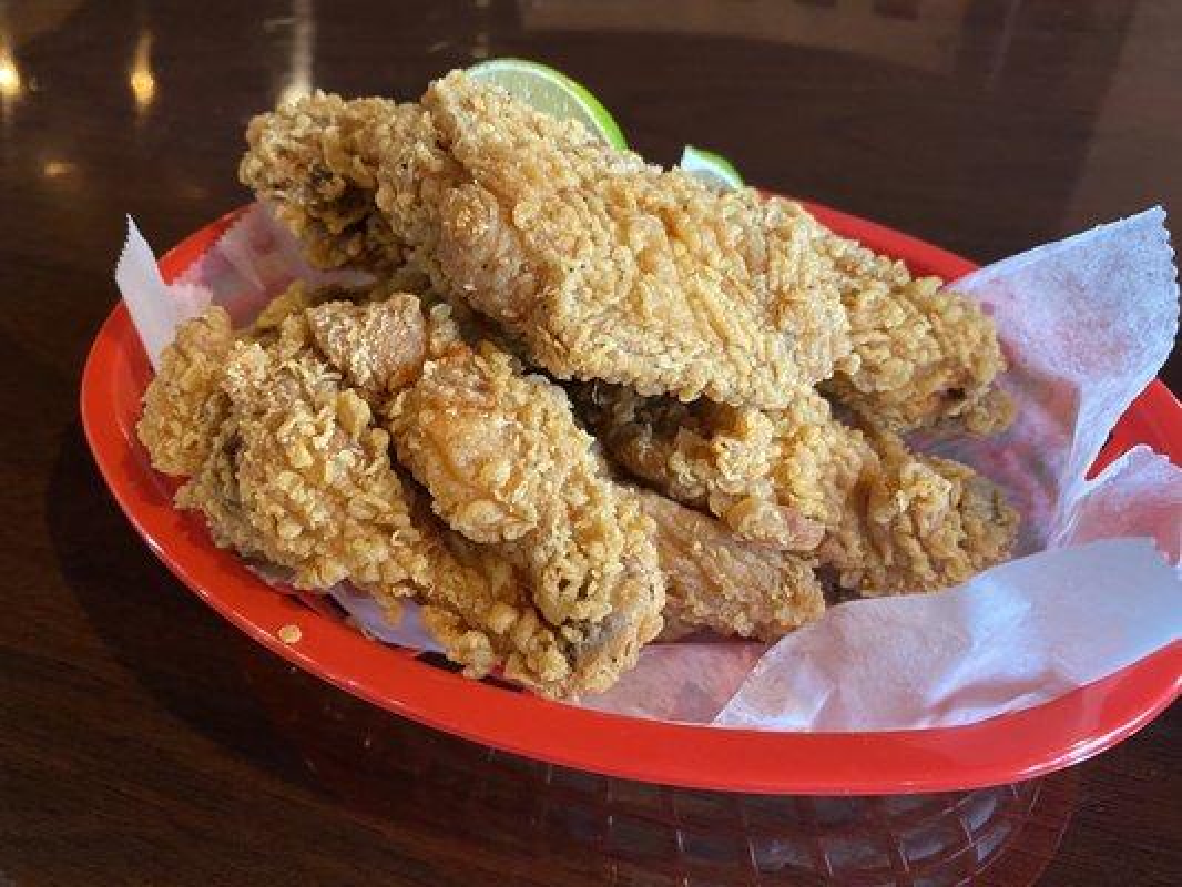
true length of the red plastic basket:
19.5 centimeters
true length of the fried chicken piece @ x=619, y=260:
15.7 centimeters
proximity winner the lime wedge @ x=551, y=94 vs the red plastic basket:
the red plastic basket
